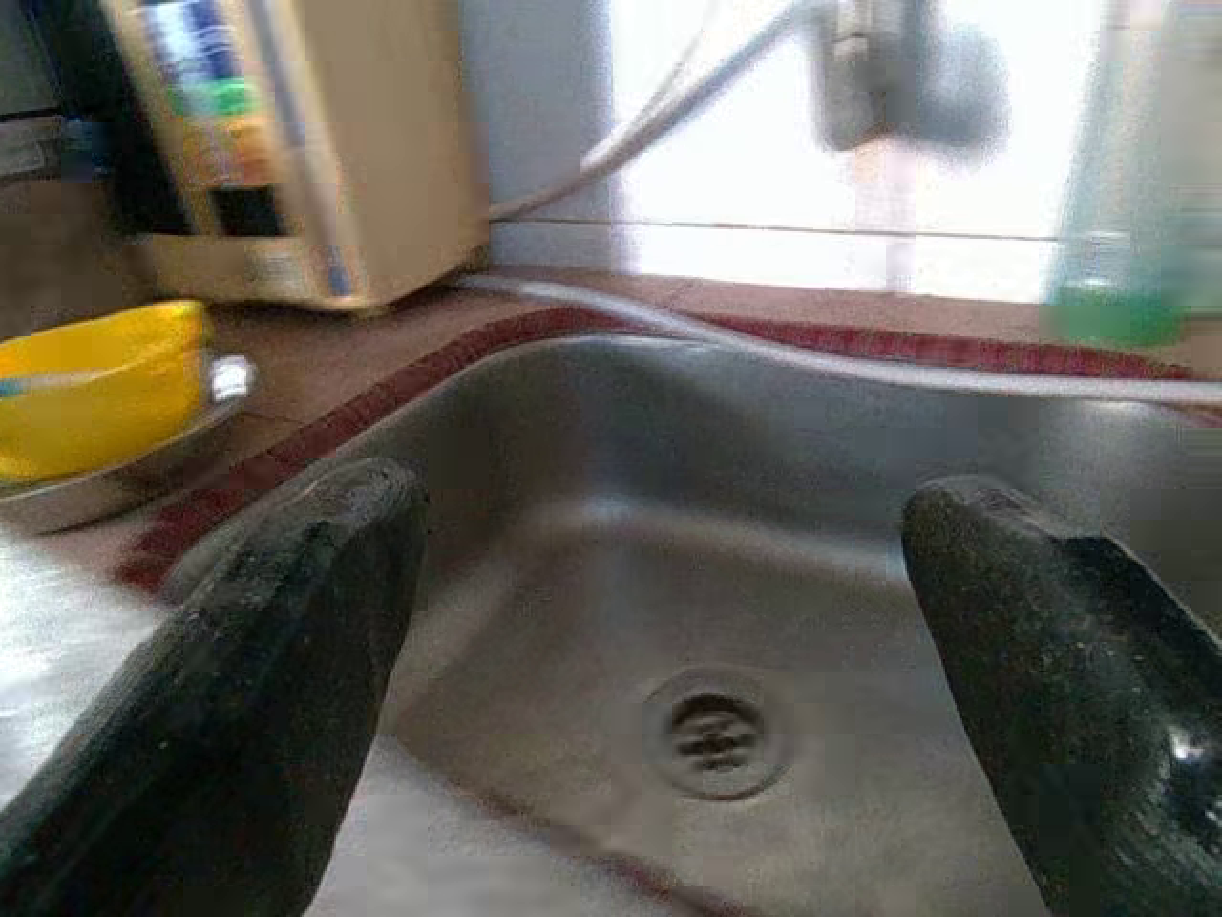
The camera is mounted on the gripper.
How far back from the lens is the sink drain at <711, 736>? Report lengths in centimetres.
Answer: roughly 42.5 cm
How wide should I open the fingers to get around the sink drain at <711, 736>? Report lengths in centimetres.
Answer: roughly 7.7 cm
